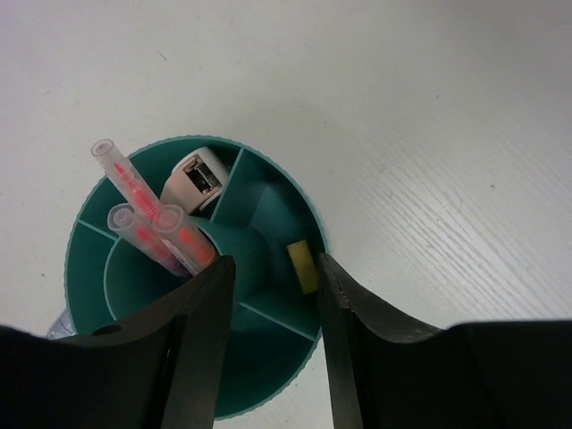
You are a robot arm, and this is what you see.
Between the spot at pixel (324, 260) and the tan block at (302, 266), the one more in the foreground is the spot at pixel (324, 260).
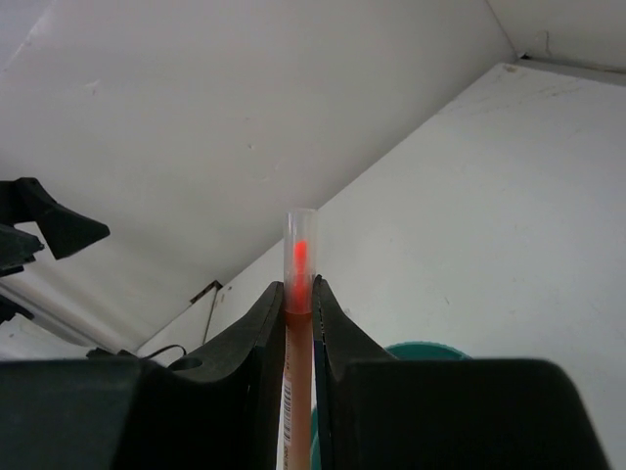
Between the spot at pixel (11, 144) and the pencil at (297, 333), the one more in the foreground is the pencil at (297, 333).
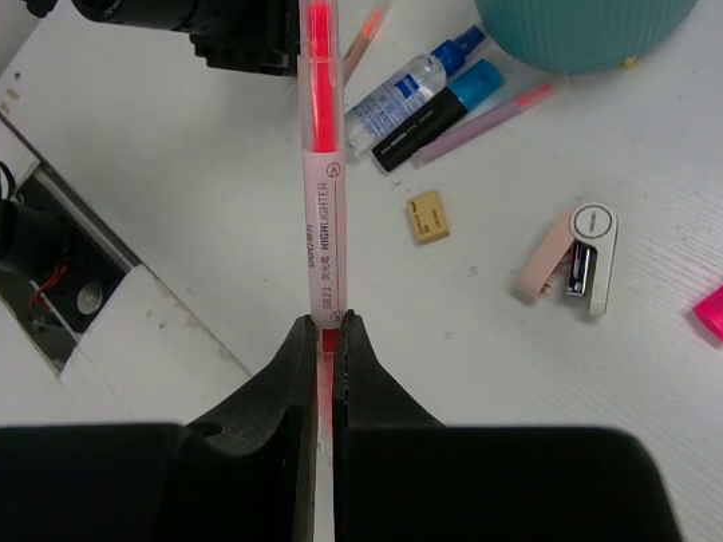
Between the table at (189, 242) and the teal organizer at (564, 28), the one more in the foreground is the teal organizer.
